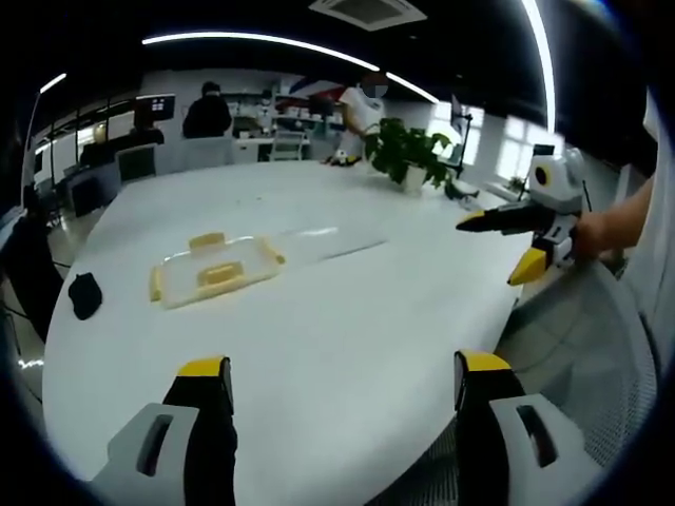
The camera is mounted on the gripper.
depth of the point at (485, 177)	3.92 m
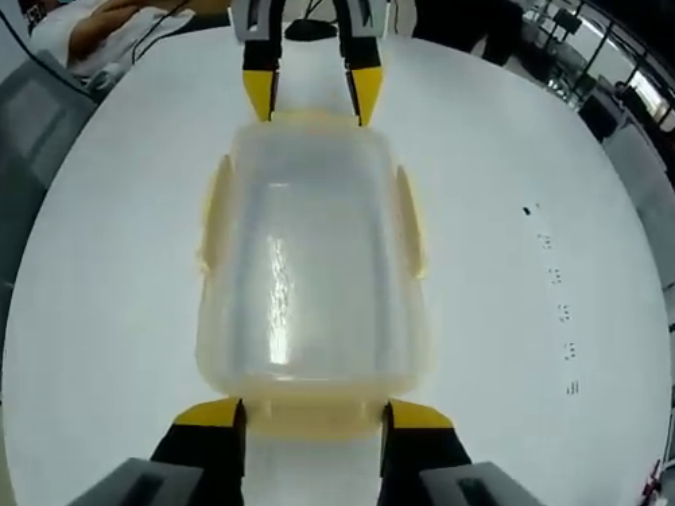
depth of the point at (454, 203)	0.27 m
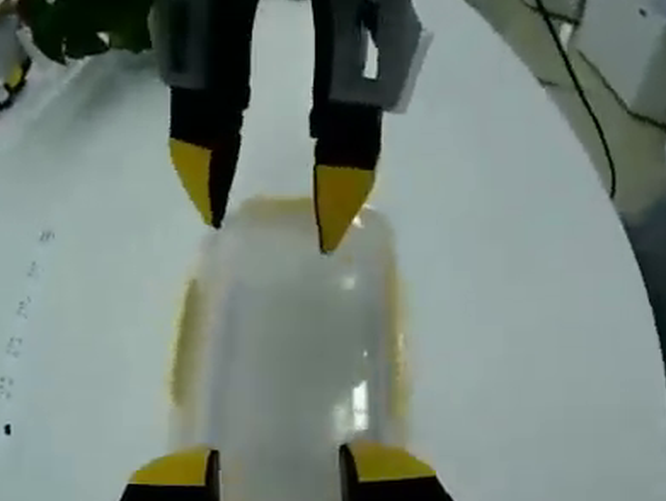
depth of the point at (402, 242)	0.28 m
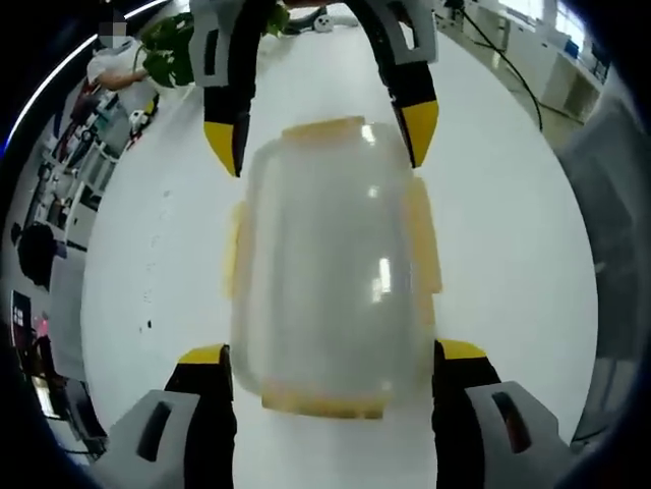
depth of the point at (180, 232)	0.24 m
